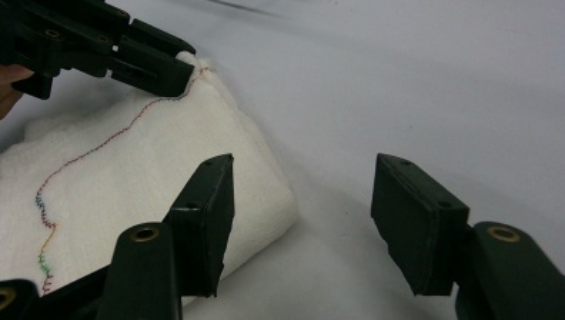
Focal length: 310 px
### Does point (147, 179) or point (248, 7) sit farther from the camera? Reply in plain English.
Comparing point (147, 179) with point (248, 7), the object at greater depth is point (248, 7).

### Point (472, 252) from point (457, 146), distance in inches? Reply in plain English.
The distance from point (472, 252) to point (457, 146) is 3.2 inches.

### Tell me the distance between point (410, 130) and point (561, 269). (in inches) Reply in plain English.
Point (561, 269) lies at a distance from point (410, 130) of about 2.8 inches.

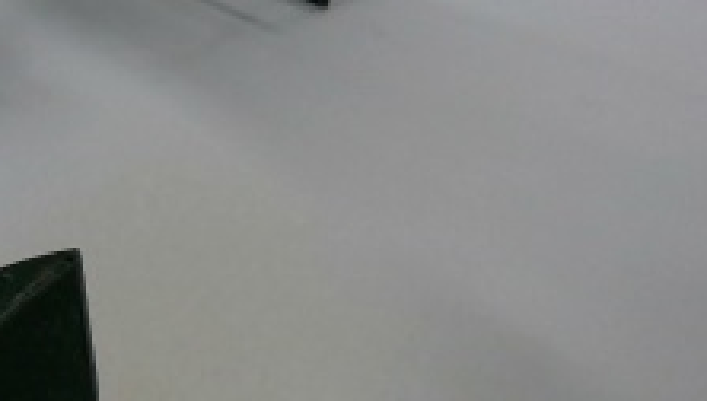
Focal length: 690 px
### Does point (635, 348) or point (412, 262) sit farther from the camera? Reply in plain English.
Comparing point (635, 348) with point (412, 262), the object at greater depth is point (412, 262).

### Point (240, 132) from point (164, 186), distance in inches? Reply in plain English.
The distance from point (240, 132) to point (164, 186) is 1.6 inches.

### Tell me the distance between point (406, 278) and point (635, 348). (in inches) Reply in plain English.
Point (635, 348) lies at a distance from point (406, 278) of about 2.9 inches.

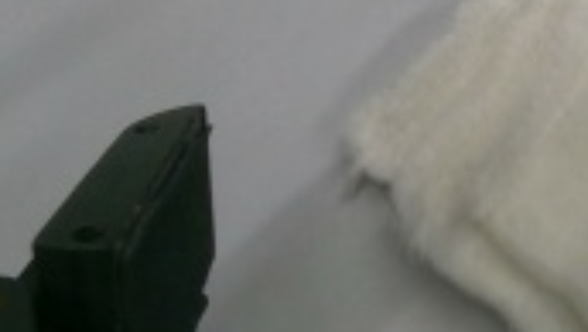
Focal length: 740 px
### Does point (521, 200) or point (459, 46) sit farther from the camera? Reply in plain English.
Comparing point (521, 200) with point (459, 46), the object at greater depth is point (459, 46).

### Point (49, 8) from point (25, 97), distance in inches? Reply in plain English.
The distance from point (49, 8) to point (25, 97) is 0.9 inches.

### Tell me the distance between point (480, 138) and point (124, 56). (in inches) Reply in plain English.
Point (124, 56) lies at a distance from point (480, 138) of about 2.9 inches.

